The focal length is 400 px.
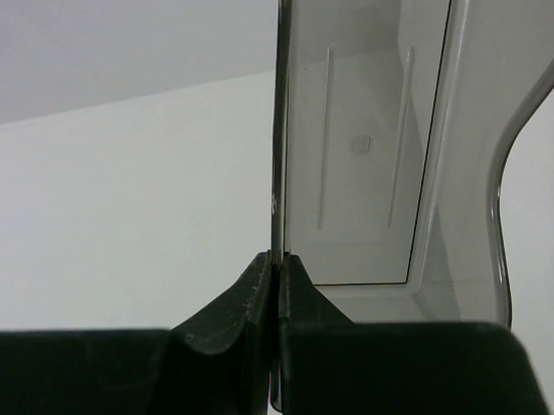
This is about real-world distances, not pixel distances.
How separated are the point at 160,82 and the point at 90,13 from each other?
190mm

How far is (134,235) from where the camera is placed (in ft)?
2.485

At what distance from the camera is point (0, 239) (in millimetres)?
808

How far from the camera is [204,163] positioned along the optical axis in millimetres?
779

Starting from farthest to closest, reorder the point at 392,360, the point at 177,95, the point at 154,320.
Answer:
the point at 177,95, the point at 154,320, the point at 392,360

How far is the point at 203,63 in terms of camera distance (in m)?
0.786

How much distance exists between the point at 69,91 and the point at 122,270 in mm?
393

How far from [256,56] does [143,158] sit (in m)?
0.304

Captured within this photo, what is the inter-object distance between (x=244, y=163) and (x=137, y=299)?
1.044 feet

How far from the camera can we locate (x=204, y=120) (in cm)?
80.8

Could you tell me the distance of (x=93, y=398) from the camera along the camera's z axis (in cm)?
3.1

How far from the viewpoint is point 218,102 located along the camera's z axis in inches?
32.00

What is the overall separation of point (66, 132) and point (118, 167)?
15.8 cm

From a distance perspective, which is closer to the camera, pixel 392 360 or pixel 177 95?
pixel 392 360

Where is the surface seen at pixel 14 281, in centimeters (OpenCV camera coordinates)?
(-50.4, 14.3, 77.5)

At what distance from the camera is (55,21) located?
670 millimetres

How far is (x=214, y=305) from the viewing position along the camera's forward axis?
3.61 inches

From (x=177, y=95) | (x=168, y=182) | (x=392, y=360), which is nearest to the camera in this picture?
(x=392, y=360)

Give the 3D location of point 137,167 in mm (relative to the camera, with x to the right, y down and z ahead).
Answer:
(-280, -81, 804)

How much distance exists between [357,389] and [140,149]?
845mm

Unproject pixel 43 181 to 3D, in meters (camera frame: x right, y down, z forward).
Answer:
(-0.480, -0.054, 0.830)

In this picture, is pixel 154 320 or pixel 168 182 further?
pixel 168 182
